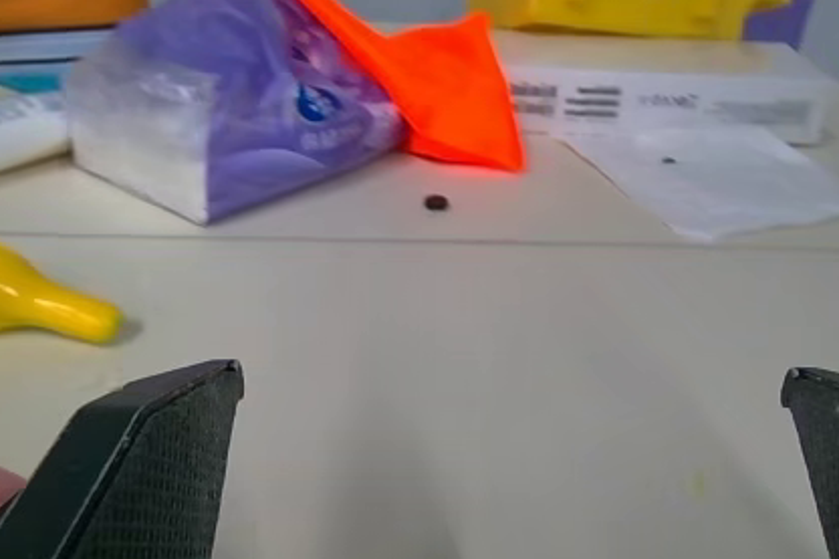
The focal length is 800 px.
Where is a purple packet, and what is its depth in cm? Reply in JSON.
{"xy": [218, 101], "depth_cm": 31.4}
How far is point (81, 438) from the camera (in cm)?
7.2
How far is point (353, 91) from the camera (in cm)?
35.8
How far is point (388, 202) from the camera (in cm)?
34.5
